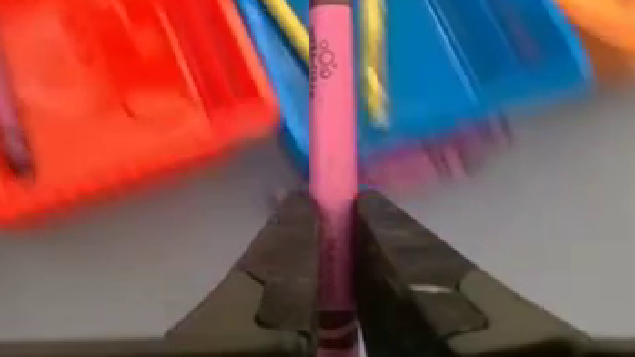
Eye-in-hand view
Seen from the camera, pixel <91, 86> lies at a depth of 0.236 metres.
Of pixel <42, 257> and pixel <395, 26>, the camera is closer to pixel <42, 257>.
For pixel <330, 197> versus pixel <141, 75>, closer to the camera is pixel <330, 197>.
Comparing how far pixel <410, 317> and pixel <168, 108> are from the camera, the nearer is pixel <410, 317>.
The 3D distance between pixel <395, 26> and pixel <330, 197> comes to 0.188 metres.
